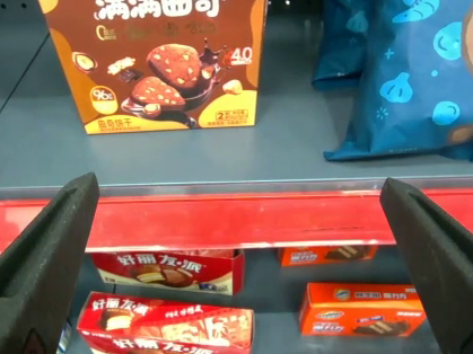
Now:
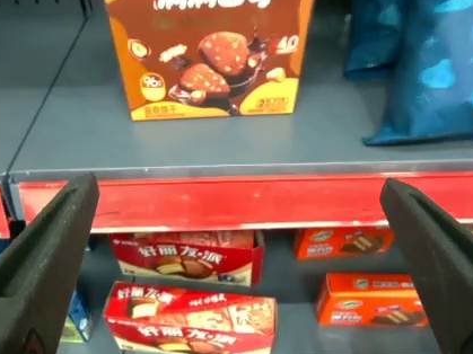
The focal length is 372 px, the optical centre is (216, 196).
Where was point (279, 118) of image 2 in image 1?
[240, 131]
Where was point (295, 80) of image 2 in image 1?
[253, 92]
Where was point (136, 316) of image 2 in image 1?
[110, 328]
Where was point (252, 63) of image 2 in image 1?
[206, 75]
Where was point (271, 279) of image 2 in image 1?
[254, 287]
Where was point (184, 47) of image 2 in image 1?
[132, 60]
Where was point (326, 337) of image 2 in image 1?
[308, 348]
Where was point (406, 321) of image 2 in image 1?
[390, 332]
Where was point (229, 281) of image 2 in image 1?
[211, 289]
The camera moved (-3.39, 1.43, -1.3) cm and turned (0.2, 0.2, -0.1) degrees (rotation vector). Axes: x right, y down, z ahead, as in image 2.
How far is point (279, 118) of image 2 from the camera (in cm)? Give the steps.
Same point in image 1: (240, 131)
Lens distortion: small
With the camera's turn undone = (240, 131) rotated by (-0.2, -0.2, 0.1) degrees = (239, 132)
Shift in x = 239 − 279 = -40 px
Pixels from centre = 239 − 216 = 23 px
Depth = (focal length × move right − pixels from centre × move ahead) ÷ shift = (372 × (-3.39) − 23 × (-1.3)) ÷ (-40) = (-1261.08 − (-29.9)) ÷ (-40) = -1231.18 ÷ (-40) = 30.8 cm
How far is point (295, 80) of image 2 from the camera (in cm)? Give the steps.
Same point in image 1: (253, 92)
Lens distortion: small
With the camera's turn undone = (253, 92) rotated by (-0.2, -0.2, 0.1) degrees = (252, 93)
Shift in x = 252 − 295 = -43 px
Pixels from centre = 252 − 216 = 36 px
Depth = (focal length × move right − pixels from centre × move ahead) ÷ shift = (372 × (-3.39) − 36 × (-1.3)) ÷ (-43) = (-1261.08 − (-46.8)) ÷ (-43) = -1214.28 ÷ (-43) = 28.2 cm
